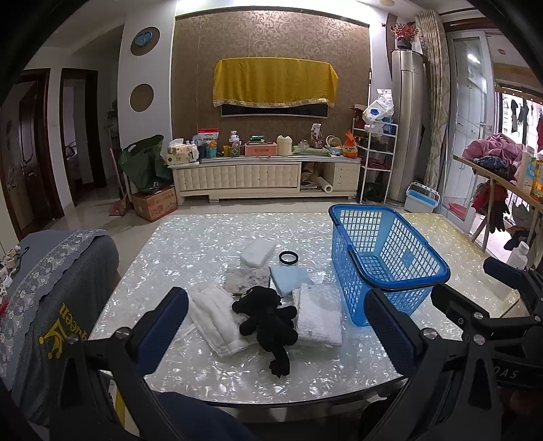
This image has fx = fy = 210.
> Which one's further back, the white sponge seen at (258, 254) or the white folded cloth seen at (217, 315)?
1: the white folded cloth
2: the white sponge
2: the white sponge
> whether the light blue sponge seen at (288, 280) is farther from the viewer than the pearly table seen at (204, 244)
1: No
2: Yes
1: No
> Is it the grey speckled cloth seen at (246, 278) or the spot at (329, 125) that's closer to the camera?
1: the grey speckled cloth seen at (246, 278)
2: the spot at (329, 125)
1: the grey speckled cloth seen at (246, 278)
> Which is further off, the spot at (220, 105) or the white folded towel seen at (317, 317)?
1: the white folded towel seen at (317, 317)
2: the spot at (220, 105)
2: the spot at (220, 105)
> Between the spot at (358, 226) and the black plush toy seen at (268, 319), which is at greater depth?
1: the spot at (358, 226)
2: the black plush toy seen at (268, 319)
1: the spot at (358, 226)
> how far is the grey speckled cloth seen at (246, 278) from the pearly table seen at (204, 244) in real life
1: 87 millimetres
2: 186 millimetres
2: 186 millimetres
